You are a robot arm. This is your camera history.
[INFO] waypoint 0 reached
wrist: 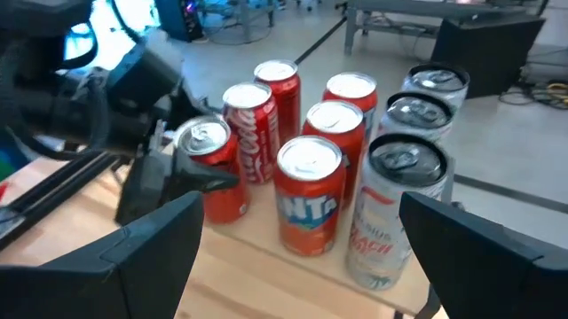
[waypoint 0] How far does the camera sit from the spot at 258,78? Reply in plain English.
The camera depth at the spot at 258,78 is 14.4 inches.
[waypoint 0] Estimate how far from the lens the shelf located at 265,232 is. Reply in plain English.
The depth of the shelf located at 265,232 is 13.5 inches.
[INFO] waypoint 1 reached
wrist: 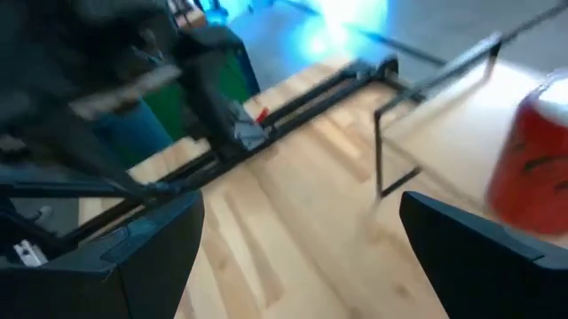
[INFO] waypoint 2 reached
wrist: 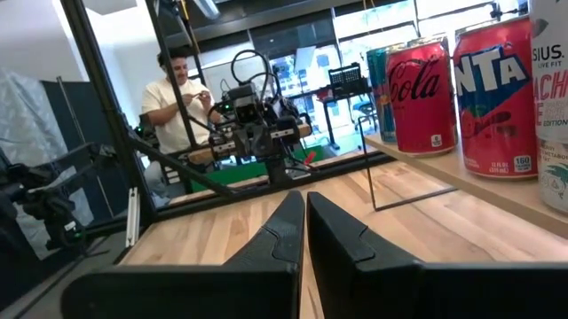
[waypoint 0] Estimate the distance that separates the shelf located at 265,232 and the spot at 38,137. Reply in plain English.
The spot at 38,137 lies at a distance from the shelf located at 265,232 of about 9.1 inches.
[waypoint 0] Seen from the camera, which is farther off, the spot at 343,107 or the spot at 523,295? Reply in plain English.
Seen from the camera, of the spot at 343,107 and the spot at 523,295 the further one is the spot at 343,107.
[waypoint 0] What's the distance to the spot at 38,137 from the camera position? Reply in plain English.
The range from the camera to the spot at 38,137 is 8.8 inches.
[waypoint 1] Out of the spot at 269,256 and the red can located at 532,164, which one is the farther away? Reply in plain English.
Comparing how far the spot at 269,256 and the red can located at 532,164 are from the camera, the farther is the spot at 269,256.
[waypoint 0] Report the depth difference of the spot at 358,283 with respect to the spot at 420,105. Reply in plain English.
The camera's distance to the spot at 358,283 is greater than its distance to the spot at 420,105 by 1.9 inches.
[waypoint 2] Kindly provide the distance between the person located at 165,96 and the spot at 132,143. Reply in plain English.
Going straight from the person located at 165,96 to the spot at 132,143 covers 55.5 inches.
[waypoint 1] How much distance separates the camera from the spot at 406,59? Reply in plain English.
As far as I can tell, the spot at 406,59 is 80.9 inches from the camera.
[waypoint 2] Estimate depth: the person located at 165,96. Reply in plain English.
From the lens, the person located at 165,96 is about 78.9 inches away.
